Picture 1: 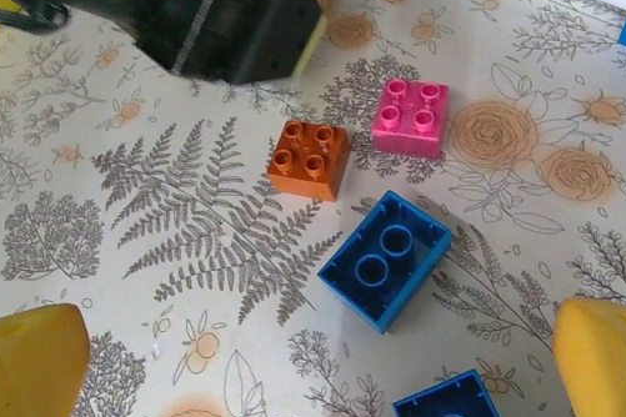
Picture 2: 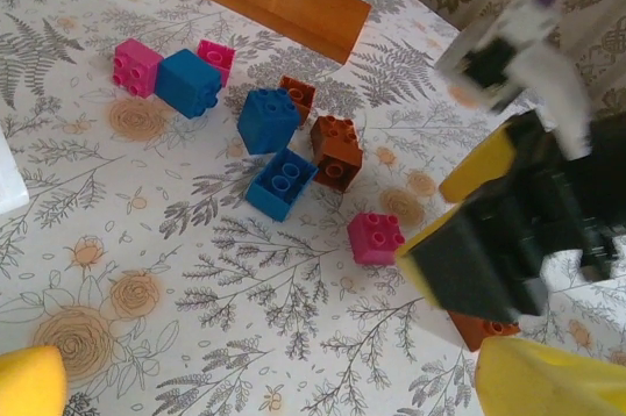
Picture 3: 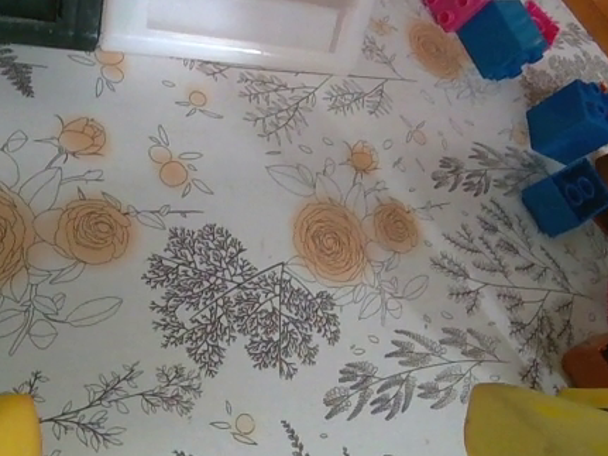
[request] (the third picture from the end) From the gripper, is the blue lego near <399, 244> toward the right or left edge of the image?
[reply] right
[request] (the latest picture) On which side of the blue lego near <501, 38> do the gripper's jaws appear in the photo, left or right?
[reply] left
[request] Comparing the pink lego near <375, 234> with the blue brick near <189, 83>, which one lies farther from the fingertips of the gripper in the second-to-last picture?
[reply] blue brick
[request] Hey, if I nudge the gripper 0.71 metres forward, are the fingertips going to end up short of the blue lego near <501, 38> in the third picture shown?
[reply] No.
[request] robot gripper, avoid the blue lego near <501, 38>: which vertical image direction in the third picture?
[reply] down
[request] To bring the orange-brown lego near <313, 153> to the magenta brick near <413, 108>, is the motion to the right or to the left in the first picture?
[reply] right
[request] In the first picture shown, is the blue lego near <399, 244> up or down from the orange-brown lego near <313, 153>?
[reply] down
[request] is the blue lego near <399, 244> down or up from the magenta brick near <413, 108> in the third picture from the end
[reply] down
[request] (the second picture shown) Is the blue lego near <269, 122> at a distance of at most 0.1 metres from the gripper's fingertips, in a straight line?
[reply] No.
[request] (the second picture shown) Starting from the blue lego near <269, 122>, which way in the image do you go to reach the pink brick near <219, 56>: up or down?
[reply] up
